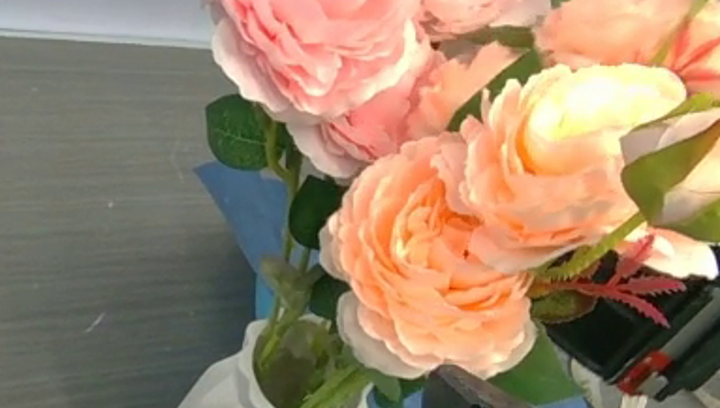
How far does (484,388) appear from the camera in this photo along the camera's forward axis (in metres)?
0.125

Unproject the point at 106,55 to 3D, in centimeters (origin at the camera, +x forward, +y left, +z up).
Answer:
(81.0, 25.7, 15.1)

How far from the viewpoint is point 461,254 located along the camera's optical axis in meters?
0.222

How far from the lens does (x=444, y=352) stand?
0.232 metres

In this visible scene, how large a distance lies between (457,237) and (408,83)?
0.243ft

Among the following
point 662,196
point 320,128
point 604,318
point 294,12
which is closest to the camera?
point 662,196

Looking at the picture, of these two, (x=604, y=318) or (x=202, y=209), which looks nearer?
(x=604, y=318)

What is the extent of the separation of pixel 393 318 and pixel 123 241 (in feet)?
1.604

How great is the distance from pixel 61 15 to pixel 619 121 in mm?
712

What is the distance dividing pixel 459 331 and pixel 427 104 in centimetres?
8.0

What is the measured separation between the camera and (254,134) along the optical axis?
0.325 m

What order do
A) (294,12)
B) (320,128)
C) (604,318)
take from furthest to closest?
(604,318) > (320,128) > (294,12)

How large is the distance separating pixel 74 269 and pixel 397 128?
447 millimetres

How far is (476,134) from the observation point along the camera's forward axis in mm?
213

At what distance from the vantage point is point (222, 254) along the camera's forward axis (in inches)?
28.31

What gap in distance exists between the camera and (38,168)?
0.681 metres

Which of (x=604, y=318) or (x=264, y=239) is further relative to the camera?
(x=264, y=239)

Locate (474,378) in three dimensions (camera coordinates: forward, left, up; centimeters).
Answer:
(13.0, -1.8, -2.8)

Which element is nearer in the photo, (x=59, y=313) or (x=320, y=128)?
(x=320, y=128)

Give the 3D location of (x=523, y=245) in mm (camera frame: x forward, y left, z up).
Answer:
(208, -39, -11)

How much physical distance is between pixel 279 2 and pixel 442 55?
82mm

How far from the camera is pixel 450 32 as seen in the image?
1.042 ft

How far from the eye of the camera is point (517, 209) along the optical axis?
7.97 inches
